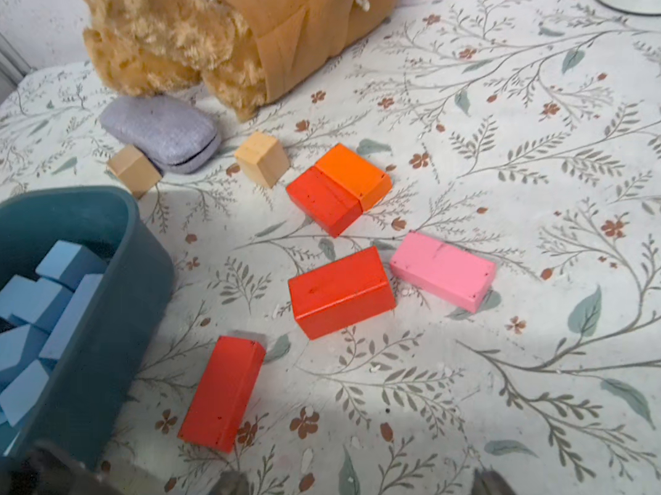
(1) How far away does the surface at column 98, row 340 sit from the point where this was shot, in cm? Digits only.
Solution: 25.2
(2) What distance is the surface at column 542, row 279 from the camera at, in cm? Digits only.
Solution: 24.3
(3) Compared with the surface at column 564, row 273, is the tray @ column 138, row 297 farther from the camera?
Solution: yes
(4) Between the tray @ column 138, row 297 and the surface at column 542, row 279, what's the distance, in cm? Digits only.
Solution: 25.8
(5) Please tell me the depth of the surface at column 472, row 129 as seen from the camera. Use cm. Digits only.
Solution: 33.0
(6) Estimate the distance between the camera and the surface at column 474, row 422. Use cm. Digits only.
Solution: 21.1
